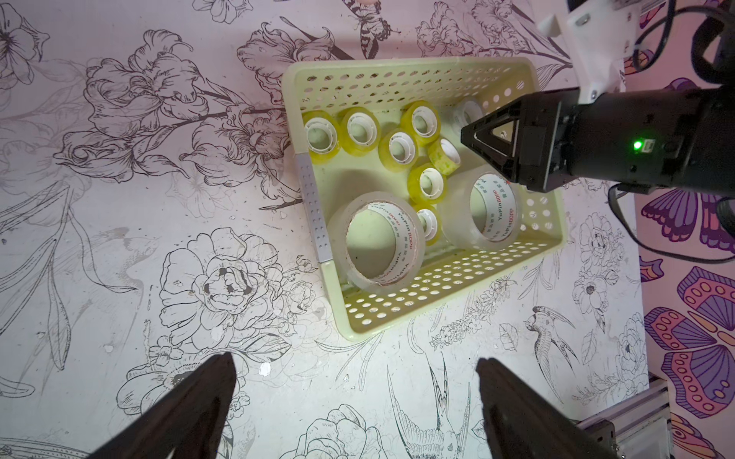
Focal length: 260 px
Tell me the distance from the viewpoint to the surface at [577, 115]. Use cm. Round it. Digits only. 18
Looking at this photo, what's the depth of the surface at [215, 150] (cm)? Round it. Digits only. 25
Tell me how far it is between the surface at [215, 150] and the surface at [577, 115]. Use cm. Round it. Digits only. 30
Estimate depth: the surface at [619, 120]. Use cm. Round it. Digits only. 16
What's the range from the camera to the surface at [586, 389] (cm)? Round it. Digits only. 43
Need depth of the surface at [337, 335] from the camera. Use cm. Round it. Digits only. 28
Find how much deeper the surface at [475, 417] is than the surface at [579, 175] in this image. Use cm. Round it. Digits only. 16
